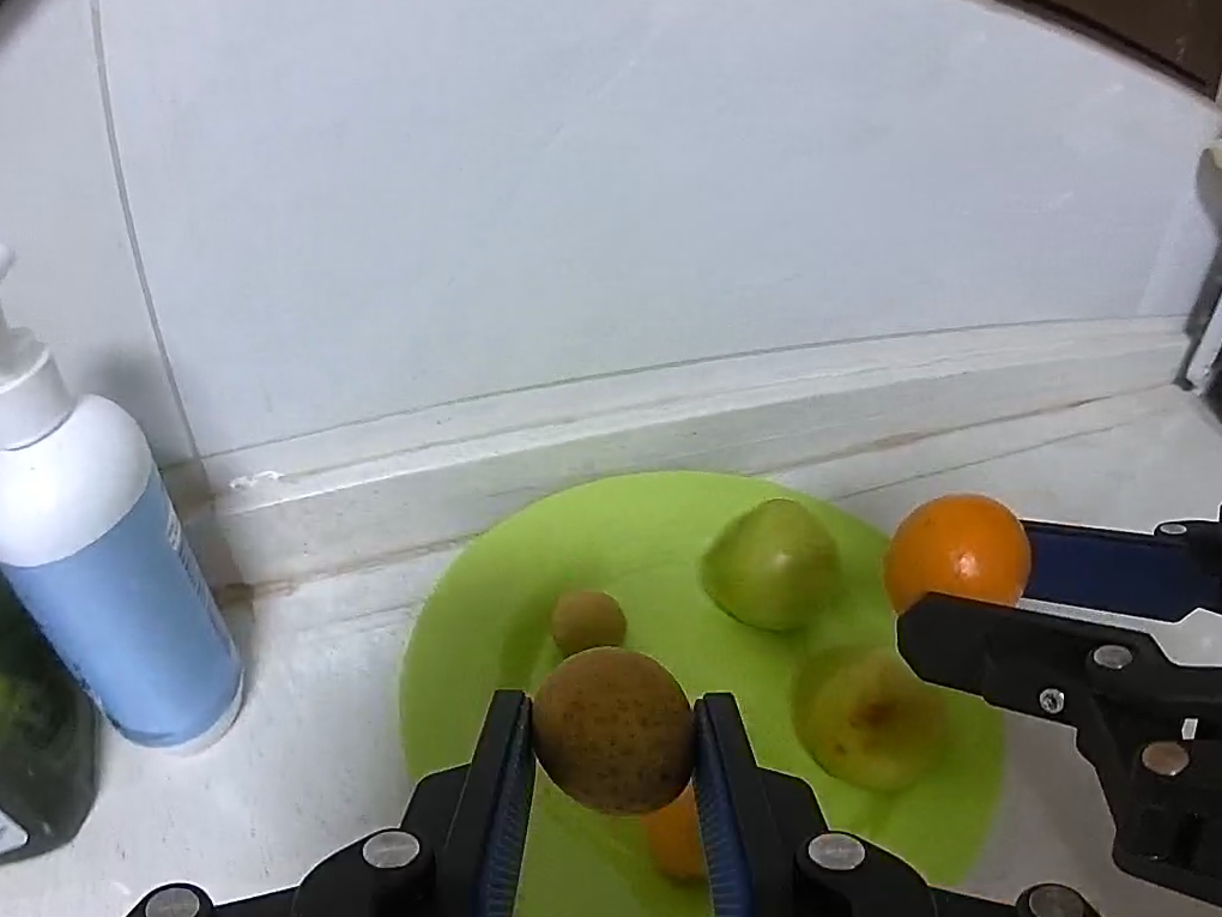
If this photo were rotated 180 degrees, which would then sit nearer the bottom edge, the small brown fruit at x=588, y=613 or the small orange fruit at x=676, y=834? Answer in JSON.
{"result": "the small brown fruit"}
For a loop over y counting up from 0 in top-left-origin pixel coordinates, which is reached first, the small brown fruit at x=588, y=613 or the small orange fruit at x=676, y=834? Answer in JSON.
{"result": "the small brown fruit"}
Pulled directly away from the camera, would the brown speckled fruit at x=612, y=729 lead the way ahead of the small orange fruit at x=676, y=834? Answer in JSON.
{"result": "no"}
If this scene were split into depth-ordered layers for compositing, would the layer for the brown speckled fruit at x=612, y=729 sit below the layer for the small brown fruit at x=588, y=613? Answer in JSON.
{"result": "no"}
